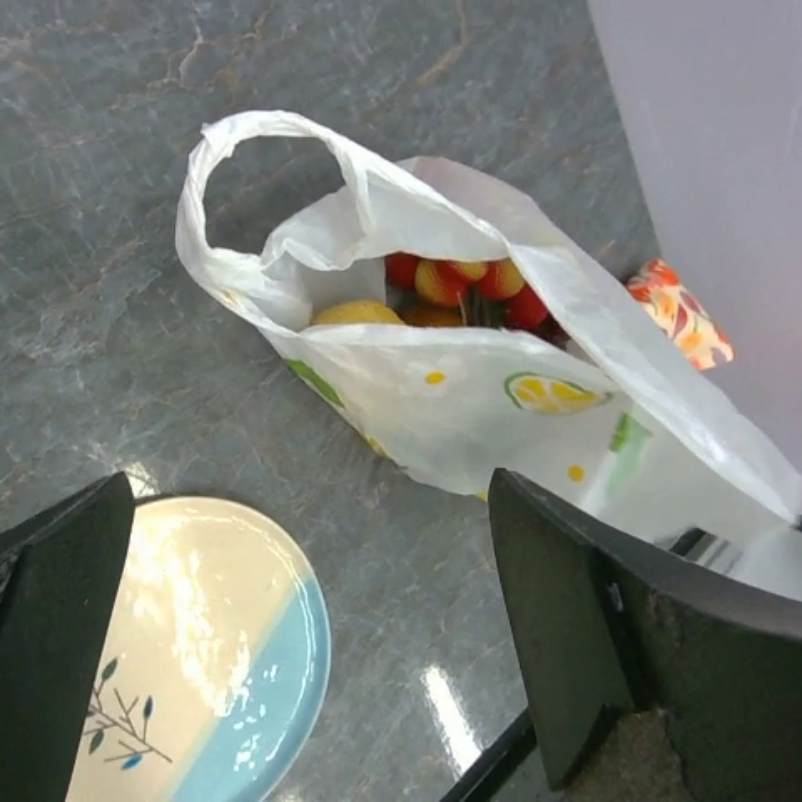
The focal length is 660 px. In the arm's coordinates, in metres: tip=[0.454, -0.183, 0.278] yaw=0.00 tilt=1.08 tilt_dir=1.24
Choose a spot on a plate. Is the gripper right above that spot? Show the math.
Plate: at (211, 680)
Spot straight below the gripper: (71, 479)
Error right in the picture: about 0.087 m
Error up in the picture: about -0.126 m
Picture right, in the arm's axes = (cos(yaw), sin(yaw)) = (cos(0.00), sin(0.00)) = (1.000, 0.000)
Picture up, in the arm's axes = (-sin(yaw), cos(yaw)) = (0.000, 1.000)
Move = error right * picture right + error up * picture up = 0.087 * (1.000, 0.000) + (-0.126) * (0.000, 1.000) = (0.087, -0.126) m
Goal = tip + move = (0.454, -0.183) + (0.087, -0.126) = (0.541, -0.309) m
Length of the move = sqrt(0.087^2 + (-0.126)^2) = 0.153 m
Lined up (within 0.02 m)? 0.153 >= 0.02, so no
